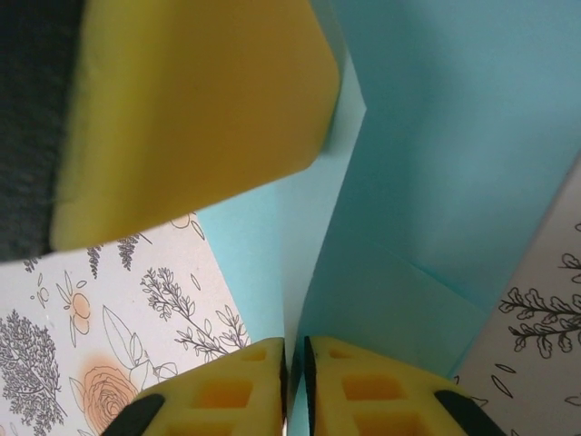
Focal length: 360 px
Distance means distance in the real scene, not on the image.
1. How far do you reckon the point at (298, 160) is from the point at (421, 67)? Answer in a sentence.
The distance is about 4 cm.
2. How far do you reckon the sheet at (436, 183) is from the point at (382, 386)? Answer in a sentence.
The distance is about 4 cm.
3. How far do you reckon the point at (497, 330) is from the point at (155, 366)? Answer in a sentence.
The distance is about 11 cm.
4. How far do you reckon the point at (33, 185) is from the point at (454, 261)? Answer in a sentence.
The distance is about 8 cm.
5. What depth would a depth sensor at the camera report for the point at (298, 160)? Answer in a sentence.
It's 5 cm away.
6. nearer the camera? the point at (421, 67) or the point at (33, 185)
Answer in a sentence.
The point at (33, 185) is nearer.
